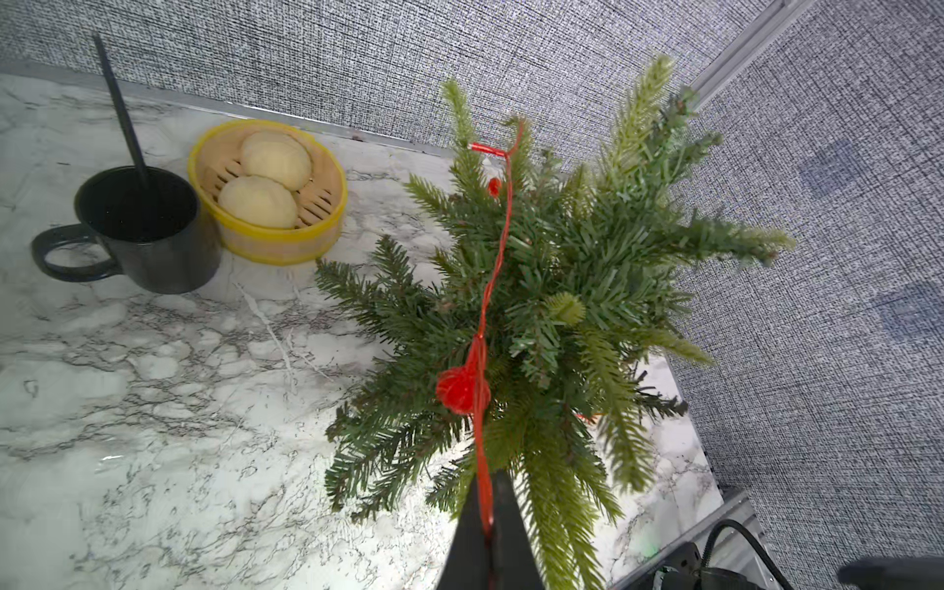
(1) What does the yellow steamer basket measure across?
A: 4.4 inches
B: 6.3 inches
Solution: B
